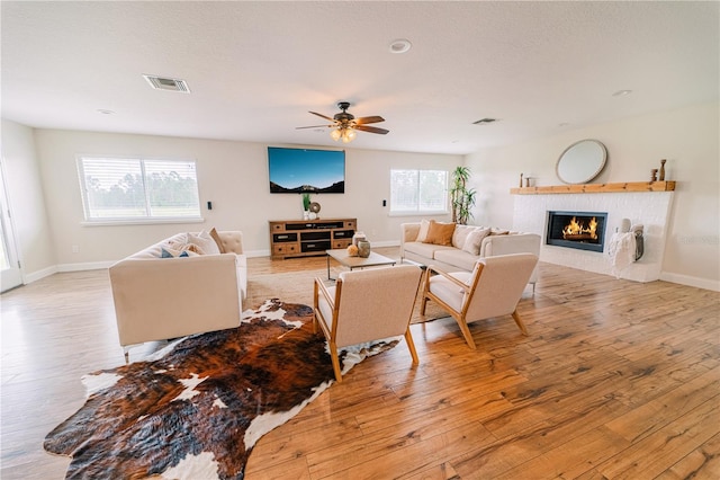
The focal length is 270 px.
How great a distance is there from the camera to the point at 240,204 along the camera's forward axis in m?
5.73

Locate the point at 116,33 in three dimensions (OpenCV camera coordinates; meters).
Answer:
(-1.78, -1.51, 1.95)

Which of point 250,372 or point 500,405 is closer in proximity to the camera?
point 500,405

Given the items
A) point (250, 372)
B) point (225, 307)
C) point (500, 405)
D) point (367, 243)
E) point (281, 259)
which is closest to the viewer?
point (500, 405)

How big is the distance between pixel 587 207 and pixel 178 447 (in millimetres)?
6274

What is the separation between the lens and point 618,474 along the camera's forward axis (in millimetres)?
1251

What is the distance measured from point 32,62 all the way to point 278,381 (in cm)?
343

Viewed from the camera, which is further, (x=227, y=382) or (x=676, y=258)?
(x=676, y=258)

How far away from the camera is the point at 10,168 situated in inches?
156

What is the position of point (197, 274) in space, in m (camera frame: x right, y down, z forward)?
(-1.33, 0.28, 2.19)

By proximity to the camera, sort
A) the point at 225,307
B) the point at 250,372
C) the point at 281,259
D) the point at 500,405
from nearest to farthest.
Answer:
the point at 500,405 → the point at 250,372 → the point at 225,307 → the point at 281,259

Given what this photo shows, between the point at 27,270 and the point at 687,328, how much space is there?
8.55 meters

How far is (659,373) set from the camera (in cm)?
198

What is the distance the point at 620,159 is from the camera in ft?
14.4

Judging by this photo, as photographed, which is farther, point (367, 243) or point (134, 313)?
point (367, 243)

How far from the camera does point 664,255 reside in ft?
13.4

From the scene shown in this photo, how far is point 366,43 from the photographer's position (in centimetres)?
209

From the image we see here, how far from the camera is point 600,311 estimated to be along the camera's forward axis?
9.94ft

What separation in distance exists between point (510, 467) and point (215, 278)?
2.30m

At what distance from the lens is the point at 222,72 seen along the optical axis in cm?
257

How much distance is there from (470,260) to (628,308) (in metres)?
1.80

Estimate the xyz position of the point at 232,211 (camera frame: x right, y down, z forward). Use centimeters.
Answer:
(-272, -61, 569)

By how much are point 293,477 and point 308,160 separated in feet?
18.4
